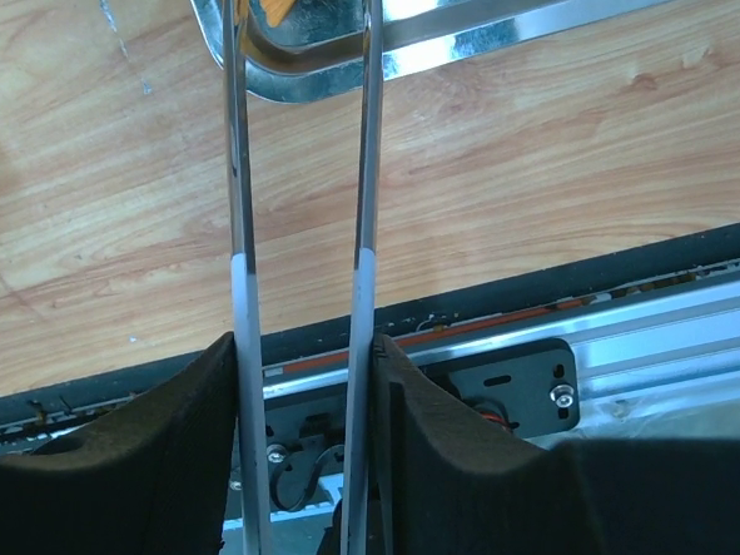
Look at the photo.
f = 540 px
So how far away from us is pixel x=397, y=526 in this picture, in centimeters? 8.7cm.
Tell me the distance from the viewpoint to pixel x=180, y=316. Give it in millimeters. 301mm or so.
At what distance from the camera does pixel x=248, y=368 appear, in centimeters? Roughly 13.4cm.
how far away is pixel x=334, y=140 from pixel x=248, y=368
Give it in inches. I get 5.8in.
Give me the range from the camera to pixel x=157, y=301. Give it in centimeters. About 29.4cm from the camera.
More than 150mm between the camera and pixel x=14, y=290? Yes
